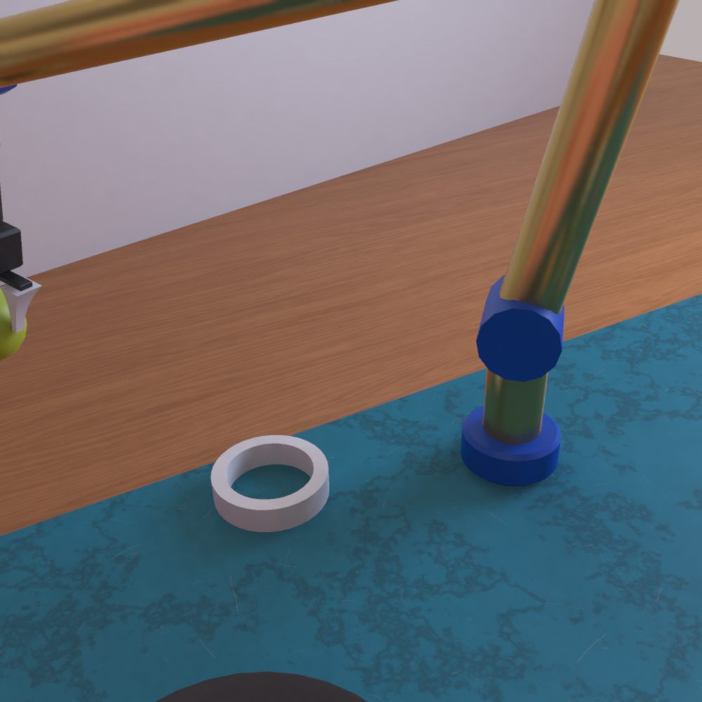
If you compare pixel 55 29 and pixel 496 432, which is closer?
pixel 55 29

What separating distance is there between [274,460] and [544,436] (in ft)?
0.801

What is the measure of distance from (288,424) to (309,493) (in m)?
1.171

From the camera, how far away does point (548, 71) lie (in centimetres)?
417.1

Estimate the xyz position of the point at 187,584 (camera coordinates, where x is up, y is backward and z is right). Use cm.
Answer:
(-17.8, -59.8, -12.5)

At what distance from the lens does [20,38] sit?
0.612m

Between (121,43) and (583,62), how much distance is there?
1.116ft

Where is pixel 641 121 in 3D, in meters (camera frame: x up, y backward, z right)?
(1.187, -4.043, 1.499)

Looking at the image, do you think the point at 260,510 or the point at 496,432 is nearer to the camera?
the point at 260,510

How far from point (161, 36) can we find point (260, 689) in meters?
0.466

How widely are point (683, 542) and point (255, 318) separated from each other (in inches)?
68.82

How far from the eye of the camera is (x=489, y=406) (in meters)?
0.681

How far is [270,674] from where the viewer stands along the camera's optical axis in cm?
50.2

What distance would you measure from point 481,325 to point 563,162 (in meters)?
0.139

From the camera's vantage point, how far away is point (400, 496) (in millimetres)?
679

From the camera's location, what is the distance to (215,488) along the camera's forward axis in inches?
25.85

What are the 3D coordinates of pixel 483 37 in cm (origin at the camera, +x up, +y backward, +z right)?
(148.3, -370.5, 62.6)

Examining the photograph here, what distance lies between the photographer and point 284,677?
50.0 centimetres

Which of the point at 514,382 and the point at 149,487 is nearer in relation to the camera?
the point at 514,382

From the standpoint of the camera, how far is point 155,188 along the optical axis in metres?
2.764

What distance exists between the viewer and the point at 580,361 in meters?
0.865
